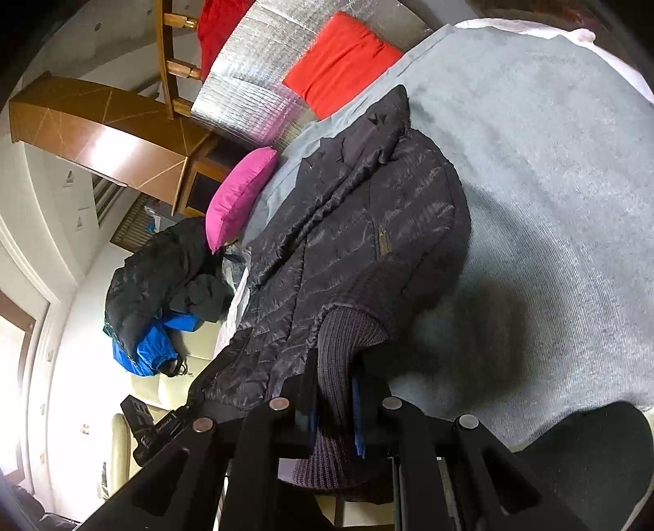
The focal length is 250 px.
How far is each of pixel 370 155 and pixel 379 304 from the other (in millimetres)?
239

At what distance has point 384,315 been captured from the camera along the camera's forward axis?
0.116 metres

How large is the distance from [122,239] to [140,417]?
4662mm

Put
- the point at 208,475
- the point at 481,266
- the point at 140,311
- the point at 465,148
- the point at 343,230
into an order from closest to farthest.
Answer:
the point at 208,475
the point at 481,266
the point at 465,148
the point at 343,230
the point at 140,311

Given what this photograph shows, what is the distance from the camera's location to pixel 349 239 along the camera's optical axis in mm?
309

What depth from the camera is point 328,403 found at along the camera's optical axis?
0.091 metres

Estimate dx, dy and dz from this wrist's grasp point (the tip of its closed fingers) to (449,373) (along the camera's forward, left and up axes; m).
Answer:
(0.030, -0.084, -0.025)

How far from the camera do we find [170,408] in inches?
30.32

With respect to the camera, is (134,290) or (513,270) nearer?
(513,270)

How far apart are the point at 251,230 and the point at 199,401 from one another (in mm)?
628

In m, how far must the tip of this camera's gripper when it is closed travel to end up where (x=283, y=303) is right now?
0.277

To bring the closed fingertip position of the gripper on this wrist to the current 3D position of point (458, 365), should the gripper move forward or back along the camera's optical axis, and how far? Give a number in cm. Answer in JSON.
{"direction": "forward", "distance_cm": 2.7}

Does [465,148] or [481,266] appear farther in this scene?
[465,148]

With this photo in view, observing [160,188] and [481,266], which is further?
[160,188]

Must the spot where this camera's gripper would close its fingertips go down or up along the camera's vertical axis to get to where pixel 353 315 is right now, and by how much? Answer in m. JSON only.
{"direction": "up", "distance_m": 0.024}

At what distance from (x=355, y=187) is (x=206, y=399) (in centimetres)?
41.1

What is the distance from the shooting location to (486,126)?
0.632ft

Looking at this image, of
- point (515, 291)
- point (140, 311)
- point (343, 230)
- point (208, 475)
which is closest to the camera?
point (208, 475)

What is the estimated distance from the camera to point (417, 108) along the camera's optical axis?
303 mm

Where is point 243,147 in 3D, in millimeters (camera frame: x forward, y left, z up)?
(1082, 442, 716)

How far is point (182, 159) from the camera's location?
0.903 metres

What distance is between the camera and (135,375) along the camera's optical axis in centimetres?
80.8

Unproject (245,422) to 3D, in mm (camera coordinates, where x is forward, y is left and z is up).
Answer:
(69, 27, -43)

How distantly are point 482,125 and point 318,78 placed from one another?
0.770 meters

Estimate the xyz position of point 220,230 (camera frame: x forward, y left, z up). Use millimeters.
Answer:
(761, 358, 189)

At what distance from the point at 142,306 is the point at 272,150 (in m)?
0.704

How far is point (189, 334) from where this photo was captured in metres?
0.837
